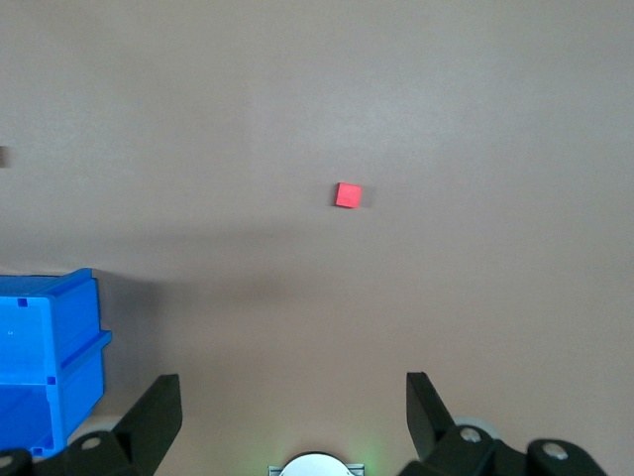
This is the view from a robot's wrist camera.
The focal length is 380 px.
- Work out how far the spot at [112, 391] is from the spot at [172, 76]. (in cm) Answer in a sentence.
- Measured point to point, the spot at [112, 391] and the spot at [172, 76] are 57.1 centimeters apart.
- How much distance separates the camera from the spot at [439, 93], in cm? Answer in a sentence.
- Measured from the camera, the spot at [439, 93] is 61.0 centimeters away.
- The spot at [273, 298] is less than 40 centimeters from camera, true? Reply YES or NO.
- NO
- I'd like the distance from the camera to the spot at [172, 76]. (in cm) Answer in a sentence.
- The spot at [172, 76] lies at roughly 60.6 centimeters from the camera.
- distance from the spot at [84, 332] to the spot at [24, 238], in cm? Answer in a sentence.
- The segment joining the spot at [84, 332] and the spot at [24, 238] has a length of 20.0 centimeters.
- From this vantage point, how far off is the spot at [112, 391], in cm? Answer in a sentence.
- The spot at [112, 391] sits 70.7 centimeters from the camera.
